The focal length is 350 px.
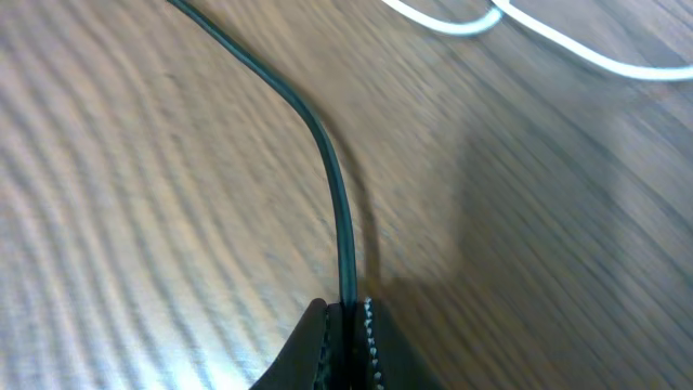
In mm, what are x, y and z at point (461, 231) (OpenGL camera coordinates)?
(39, -12, -121)

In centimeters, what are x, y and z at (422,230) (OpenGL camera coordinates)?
(2.5, -1.2, -12.0)

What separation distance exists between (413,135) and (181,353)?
106mm

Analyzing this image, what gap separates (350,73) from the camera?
0.465 feet

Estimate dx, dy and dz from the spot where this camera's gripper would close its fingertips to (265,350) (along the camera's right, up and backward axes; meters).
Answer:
(-0.024, -0.013, -0.011)

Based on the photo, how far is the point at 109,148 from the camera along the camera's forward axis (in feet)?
0.42

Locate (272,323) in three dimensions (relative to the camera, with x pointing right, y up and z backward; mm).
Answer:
(-24, -40, -109)

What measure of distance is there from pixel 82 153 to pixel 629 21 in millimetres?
233

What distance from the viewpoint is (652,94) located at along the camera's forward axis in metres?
0.14

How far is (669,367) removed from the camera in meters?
0.11

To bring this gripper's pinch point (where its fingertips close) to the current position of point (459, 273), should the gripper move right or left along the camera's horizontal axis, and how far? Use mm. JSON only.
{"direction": "right", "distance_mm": 37}

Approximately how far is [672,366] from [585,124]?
0.09m

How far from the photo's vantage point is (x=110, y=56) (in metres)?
0.14

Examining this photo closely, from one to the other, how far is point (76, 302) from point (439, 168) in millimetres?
128

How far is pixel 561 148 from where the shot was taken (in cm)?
13.3

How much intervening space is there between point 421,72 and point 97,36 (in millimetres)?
135

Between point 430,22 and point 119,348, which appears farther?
point 430,22

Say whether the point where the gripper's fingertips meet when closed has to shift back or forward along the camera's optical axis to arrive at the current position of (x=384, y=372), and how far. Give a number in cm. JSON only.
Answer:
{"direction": "back", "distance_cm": 3.6}

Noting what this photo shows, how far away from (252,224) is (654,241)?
5.48 inches

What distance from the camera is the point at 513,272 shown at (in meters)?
0.12

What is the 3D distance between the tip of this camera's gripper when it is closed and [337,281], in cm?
2.0

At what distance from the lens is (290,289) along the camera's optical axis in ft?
0.37

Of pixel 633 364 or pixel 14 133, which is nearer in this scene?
pixel 633 364

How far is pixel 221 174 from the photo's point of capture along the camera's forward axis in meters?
0.12

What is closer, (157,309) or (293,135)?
(157,309)
